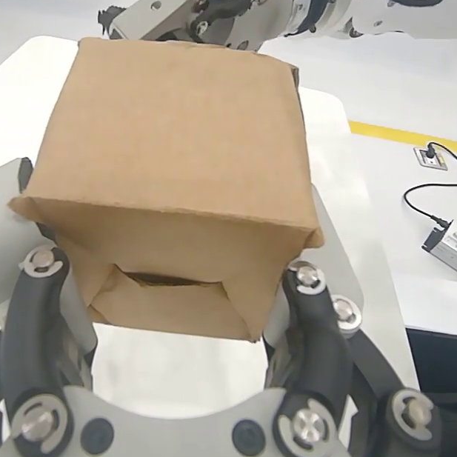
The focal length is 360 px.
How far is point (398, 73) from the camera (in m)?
2.06
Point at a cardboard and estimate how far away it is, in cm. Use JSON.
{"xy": [172, 184], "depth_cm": 8.9}
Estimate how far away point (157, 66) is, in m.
0.12
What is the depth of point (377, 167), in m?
1.47
